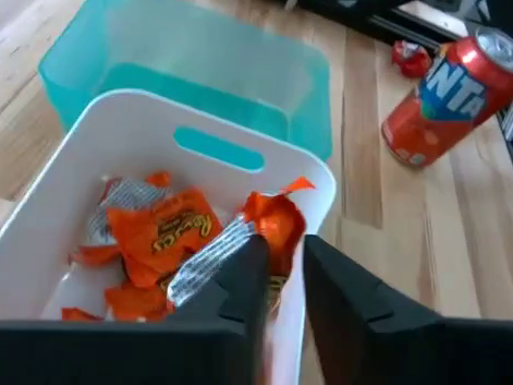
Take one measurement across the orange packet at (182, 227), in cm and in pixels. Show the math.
Physical size ≈ 6.3 cm
Opposite edges: (121, 250), (216, 215)
Size in the image = √((216 − 121)² + (250 − 215)²) = 101 px
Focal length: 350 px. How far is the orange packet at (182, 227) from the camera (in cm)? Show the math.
Distance from the camera = focal length × physical size ÷ size in the image = 350 × 6.3 ÷ 101 = 21.8 cm
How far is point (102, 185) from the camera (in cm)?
21.0
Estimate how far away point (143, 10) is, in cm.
27.8
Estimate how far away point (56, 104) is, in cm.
21.2
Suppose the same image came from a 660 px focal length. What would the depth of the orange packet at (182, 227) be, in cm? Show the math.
Distance from the camera = focal length × physical size ÷ size in the image = 660 × 6.3 ÷ 101 = 41.2 cm
